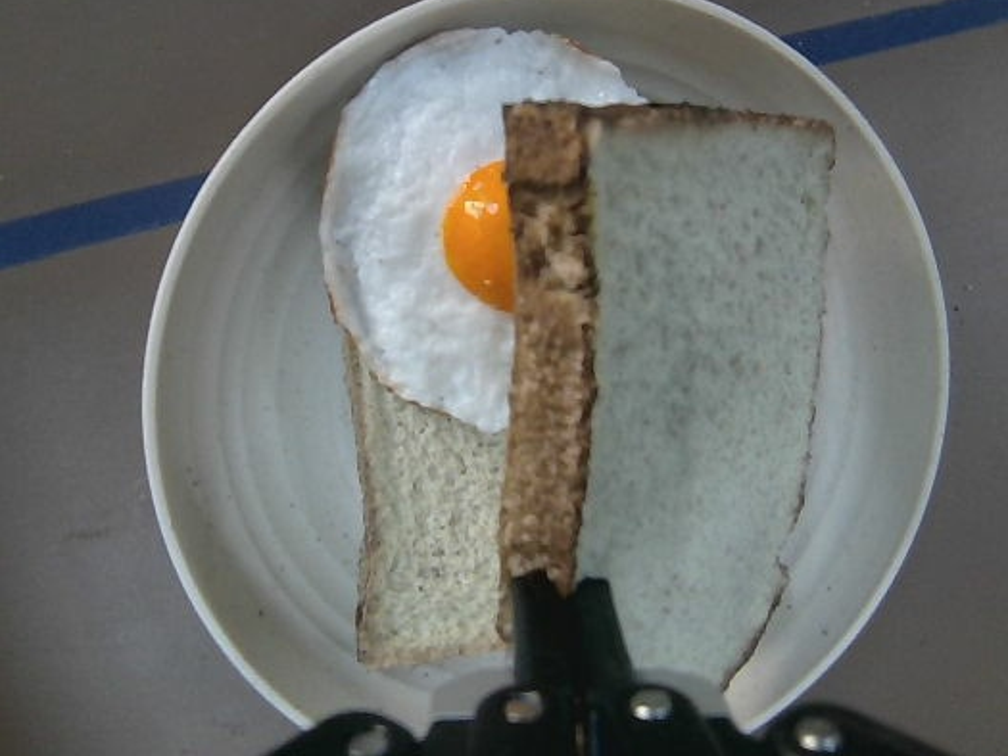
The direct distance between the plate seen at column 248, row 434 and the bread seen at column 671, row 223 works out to 11.5 centimeters.
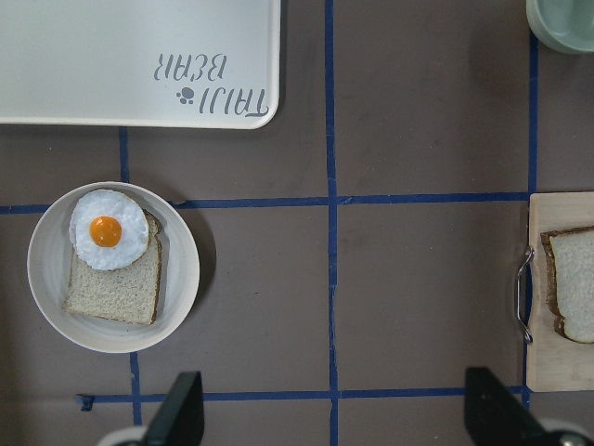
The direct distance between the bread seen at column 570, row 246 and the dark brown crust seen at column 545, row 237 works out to 3.0 centimeters.
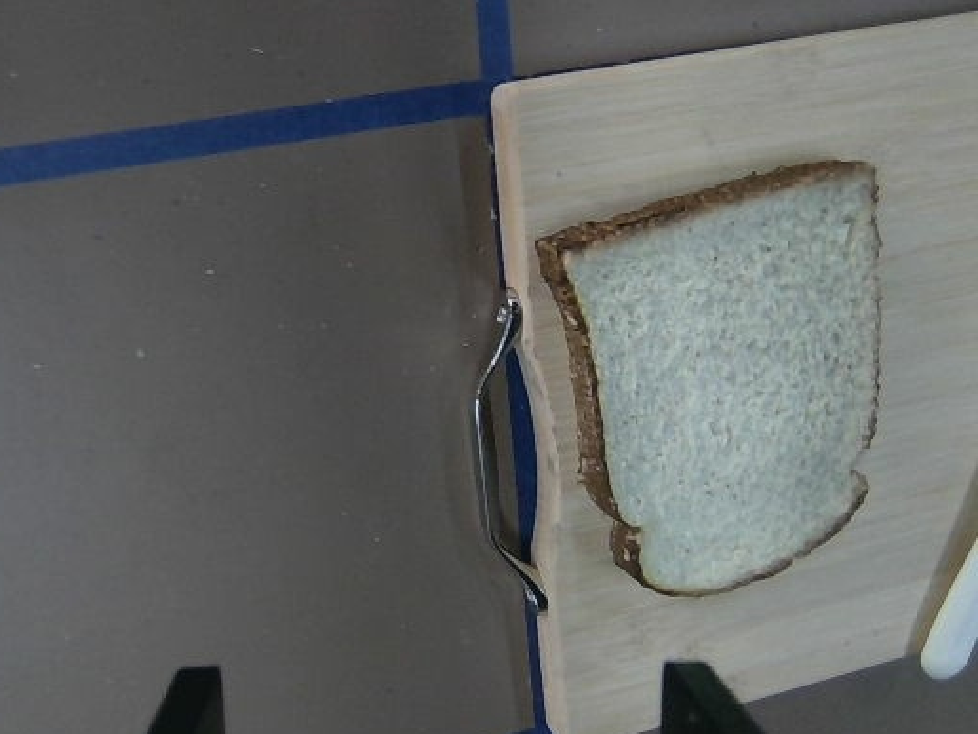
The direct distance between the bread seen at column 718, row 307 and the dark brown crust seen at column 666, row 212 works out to 3.6 centimeters.
